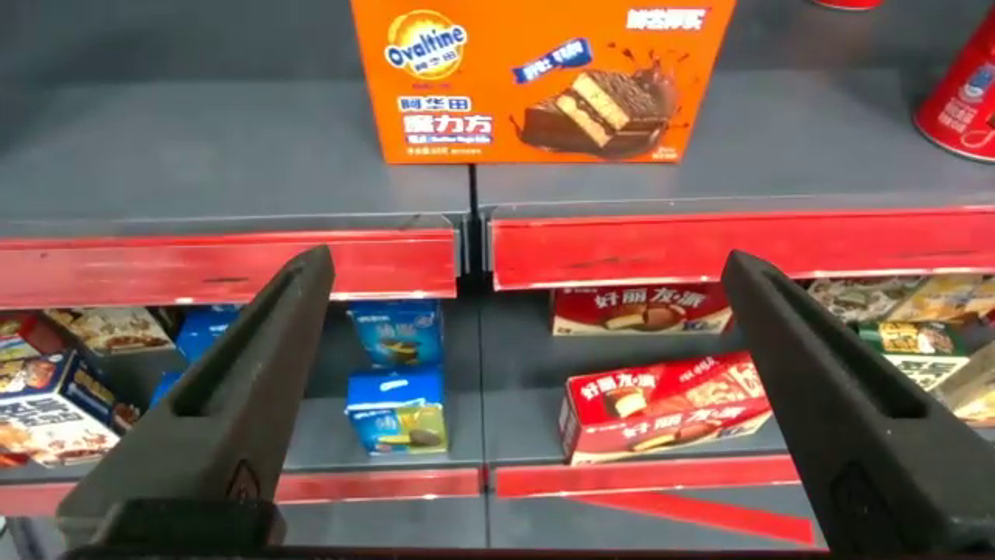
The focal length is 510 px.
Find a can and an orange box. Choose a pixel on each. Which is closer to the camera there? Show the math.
Can: pixel (955, 115), depth ≈ 30.2 cm
Orange box: pixel (513, 80), depth ≈ 26.5 cm
Compare the depths: 26.5 < 30.2
Closer: orange box
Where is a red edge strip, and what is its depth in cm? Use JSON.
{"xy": [28, 500], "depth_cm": 58.6}
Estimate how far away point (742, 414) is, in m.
0.56
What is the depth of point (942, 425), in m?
0.07
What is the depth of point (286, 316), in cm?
9.7
